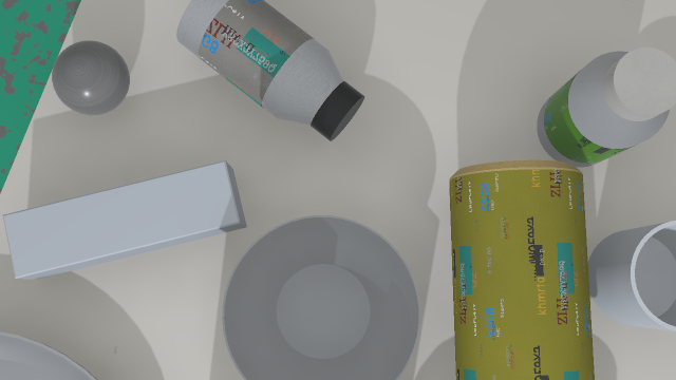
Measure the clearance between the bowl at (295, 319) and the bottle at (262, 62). 4.5 centimetres
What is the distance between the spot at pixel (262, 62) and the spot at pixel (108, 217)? 11.2 centimetres
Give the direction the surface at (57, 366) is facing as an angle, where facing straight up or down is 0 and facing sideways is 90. 38°
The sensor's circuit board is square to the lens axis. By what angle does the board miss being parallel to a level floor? 7°
